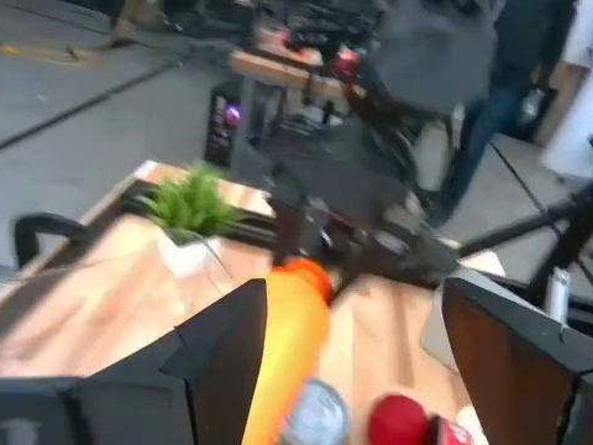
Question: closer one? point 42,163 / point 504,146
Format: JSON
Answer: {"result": "point 42,163"}

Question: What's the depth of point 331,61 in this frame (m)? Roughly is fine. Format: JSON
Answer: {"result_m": 1.8}

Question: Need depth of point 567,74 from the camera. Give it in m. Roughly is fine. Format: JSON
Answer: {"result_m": 4.1}

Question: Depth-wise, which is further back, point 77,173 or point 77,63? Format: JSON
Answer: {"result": "point 77,63"}

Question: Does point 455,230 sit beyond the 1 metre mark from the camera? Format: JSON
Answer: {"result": true}

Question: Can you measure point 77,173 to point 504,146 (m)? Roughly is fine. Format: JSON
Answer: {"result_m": 4.2}

